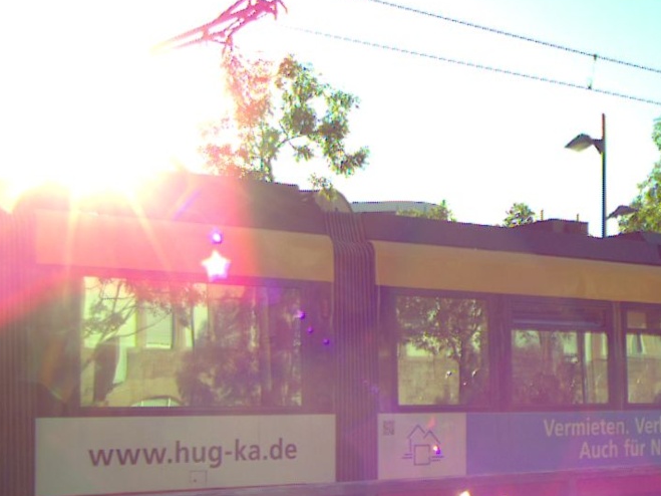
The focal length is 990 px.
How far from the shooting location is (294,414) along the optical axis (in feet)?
31.4

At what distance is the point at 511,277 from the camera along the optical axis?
1111 cm

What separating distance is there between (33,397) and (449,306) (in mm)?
6735

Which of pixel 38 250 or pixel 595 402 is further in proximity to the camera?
pixel 595 402

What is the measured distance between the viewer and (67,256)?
878 centimetres

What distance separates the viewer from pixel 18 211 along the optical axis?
337 inches

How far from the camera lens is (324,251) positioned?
997 centimetres

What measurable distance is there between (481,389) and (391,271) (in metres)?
1.93

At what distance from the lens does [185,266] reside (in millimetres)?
9115

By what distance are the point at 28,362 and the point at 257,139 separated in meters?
8.74

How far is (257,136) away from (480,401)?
7402 mm

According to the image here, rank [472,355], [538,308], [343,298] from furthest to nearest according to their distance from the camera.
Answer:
1. [472,355]
2. [538,308]
3. [343,298]

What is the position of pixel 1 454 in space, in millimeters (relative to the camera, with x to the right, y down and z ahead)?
(-2734, 1651, 8161)

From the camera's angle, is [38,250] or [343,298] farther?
[343,298]

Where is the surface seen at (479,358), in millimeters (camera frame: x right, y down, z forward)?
(2005, 1434, 13079)

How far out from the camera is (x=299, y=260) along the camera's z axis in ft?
32.2

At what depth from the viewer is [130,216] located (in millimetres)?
8998

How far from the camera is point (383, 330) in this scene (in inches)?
404

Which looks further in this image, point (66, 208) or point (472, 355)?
point (472, 355)

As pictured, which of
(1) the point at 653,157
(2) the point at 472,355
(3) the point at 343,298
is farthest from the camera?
(1) the point at 653,157

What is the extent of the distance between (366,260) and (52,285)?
10.7 ft

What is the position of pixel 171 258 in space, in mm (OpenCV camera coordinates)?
(-1450, 106, 9073)

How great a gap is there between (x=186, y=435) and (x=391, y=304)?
2613 mm
